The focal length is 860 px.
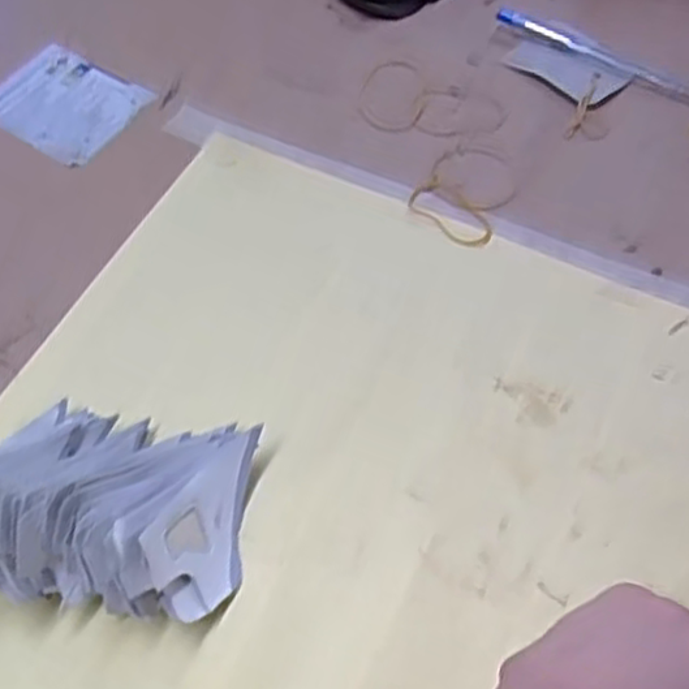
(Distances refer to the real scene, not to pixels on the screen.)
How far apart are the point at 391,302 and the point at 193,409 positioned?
4.35 inches

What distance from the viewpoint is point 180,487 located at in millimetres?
346

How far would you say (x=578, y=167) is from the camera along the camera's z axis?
481 mm

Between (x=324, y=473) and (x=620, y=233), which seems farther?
(x=620, y=233)

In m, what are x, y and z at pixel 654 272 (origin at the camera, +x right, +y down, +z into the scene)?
(0.153, -0.035, 0.445)

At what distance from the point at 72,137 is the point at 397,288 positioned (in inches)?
8.35

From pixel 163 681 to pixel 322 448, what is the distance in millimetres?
118

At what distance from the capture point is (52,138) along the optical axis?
0.49m

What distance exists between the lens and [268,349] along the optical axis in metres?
0.40

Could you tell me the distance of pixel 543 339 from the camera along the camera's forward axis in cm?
41.8

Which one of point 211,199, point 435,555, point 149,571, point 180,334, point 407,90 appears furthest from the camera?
point 407,90

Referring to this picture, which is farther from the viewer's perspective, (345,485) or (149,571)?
(345,485)

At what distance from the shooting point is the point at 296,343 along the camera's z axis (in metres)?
0.41

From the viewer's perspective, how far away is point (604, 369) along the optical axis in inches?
16.22

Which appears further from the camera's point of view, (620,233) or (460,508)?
(620,233)

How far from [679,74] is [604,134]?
0.208ft

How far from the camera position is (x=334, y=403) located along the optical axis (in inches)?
15.45

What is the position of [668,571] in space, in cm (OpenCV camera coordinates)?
(13.1, 9.2, 36.1)

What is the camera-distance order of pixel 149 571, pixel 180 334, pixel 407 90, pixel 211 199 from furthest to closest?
pixel 407 90
pixel 211 199
pixel 180 334
pixel 149 571

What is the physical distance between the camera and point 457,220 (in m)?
0.46

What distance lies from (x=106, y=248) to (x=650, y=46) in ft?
1.11

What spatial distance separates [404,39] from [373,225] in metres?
0.16

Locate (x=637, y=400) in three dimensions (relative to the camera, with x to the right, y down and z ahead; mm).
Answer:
(132, 26, 404)
